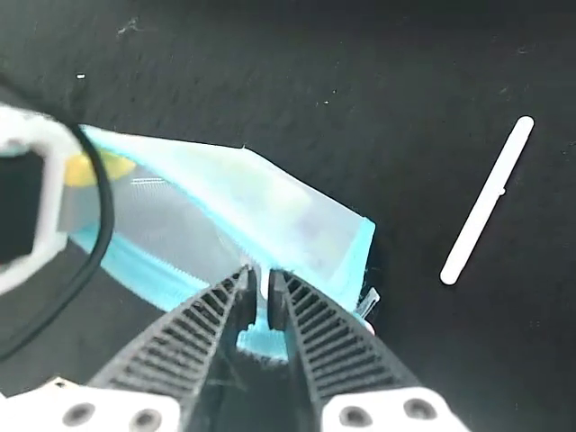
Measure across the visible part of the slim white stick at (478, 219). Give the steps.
True span: about 13.9 cm
Edges: (445, 285), (530, 117)
Span in the image = sqrt((530 - 445)^2 + (285 - 117)^2) = 188 px
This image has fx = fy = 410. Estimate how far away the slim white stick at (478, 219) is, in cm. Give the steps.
Depth = focal length * true span / span in the image = 410 * 13.9 / 188 = 30.3 cm
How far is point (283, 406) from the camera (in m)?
0.29
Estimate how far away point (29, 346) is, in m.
0.34
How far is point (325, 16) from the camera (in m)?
0.34
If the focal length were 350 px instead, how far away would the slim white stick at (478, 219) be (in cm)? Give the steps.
Depth = focal length * true span / span in the image = 350 * 13.9 / 188 = 25.9 cm
